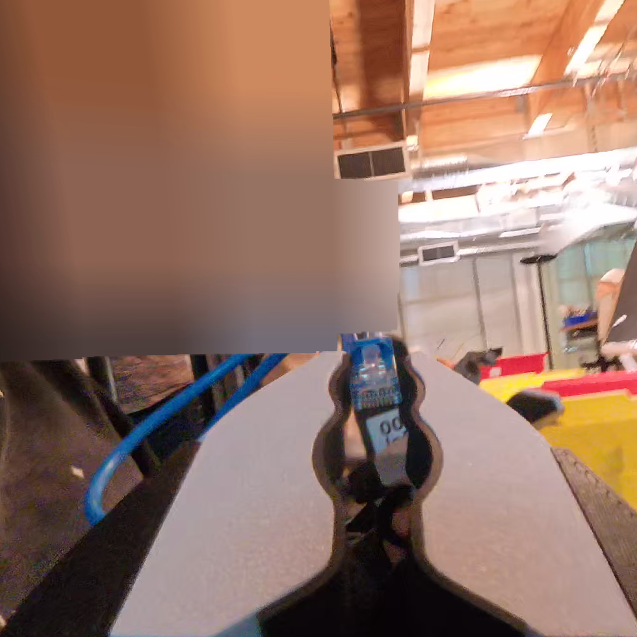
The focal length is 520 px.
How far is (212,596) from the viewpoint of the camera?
0.066 metres

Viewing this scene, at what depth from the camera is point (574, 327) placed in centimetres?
473.0

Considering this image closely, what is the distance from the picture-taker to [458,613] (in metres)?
0.062

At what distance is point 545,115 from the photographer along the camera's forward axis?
16.346 feet

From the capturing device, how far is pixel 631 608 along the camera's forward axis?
0.058 meters

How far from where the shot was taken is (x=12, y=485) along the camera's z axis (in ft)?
0.740

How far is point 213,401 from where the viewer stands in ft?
1.312
